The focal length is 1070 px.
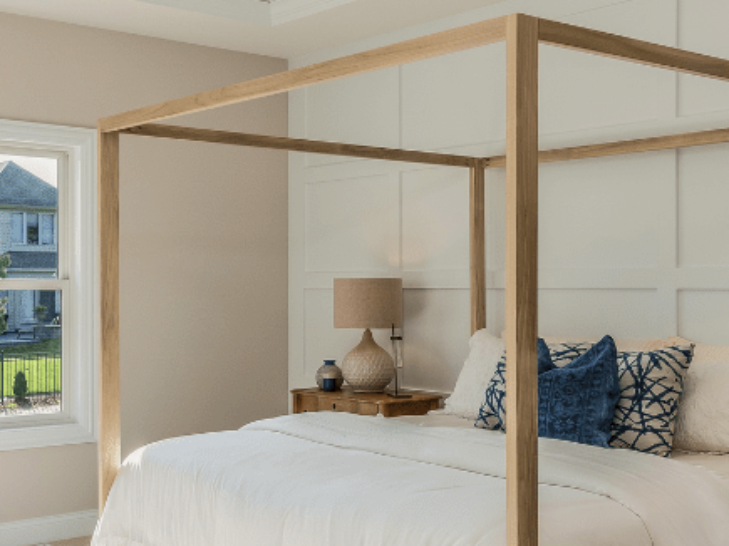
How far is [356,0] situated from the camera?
15.5 feet

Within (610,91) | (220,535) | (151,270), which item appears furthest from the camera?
(151,270)

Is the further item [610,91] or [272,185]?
[272,185]

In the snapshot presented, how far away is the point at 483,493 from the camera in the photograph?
2586 mm

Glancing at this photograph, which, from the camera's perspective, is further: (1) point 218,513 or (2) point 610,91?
(2) point 610,91

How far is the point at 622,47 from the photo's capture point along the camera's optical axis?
237 centimetres

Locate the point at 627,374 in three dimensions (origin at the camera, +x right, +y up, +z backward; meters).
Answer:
(0.85, -0.33, -3.54)

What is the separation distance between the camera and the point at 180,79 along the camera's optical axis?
5.37 m

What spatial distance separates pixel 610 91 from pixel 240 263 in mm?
2117

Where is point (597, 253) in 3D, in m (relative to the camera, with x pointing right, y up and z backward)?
(0.93, 0.07, -4.42)

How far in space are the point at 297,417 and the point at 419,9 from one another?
2060 millimetres

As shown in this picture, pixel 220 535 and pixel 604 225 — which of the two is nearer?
pixel 220 535

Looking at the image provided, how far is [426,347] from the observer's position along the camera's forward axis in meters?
5.15

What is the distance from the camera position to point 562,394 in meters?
3.48

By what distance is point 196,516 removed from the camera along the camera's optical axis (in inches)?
122

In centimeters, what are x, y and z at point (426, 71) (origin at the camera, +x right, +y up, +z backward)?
(28, 93, -512)

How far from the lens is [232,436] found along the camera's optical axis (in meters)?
3.49

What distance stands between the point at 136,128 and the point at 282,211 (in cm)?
228

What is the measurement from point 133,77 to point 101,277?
191 centimetres

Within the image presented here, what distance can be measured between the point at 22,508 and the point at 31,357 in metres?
0.71

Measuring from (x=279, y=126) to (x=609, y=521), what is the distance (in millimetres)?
3690

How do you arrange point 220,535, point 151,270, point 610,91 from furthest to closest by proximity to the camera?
point 151,270
point 610,91
point 220,535

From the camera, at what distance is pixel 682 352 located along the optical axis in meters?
3.64
